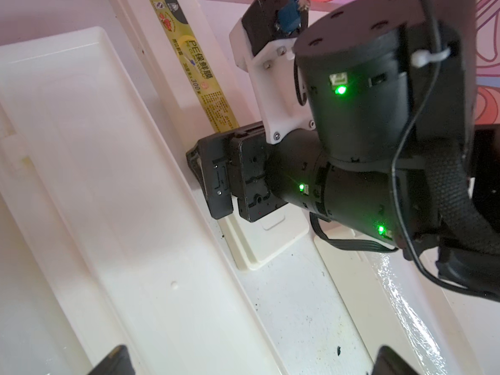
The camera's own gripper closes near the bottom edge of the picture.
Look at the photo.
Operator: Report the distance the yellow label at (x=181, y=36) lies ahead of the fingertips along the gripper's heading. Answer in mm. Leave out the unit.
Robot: 230
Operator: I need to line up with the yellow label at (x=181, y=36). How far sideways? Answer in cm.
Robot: 6.1 to the left
